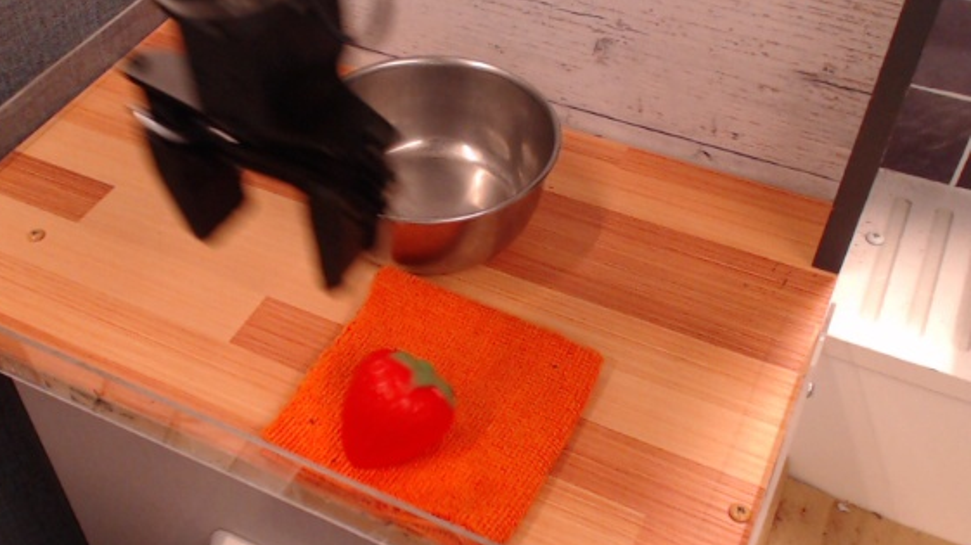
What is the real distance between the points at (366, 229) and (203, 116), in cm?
6.5
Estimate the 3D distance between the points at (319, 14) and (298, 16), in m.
0.011
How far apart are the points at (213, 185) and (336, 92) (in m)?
0.072
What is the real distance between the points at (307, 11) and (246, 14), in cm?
2.9
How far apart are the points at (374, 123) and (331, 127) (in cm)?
1.3
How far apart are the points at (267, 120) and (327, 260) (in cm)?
5.2
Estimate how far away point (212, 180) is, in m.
0.368
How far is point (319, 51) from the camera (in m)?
0.326
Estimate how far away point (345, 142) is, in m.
0.306
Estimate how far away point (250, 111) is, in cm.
31.3
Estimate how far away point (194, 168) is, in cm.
35.7
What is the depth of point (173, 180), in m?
0.356
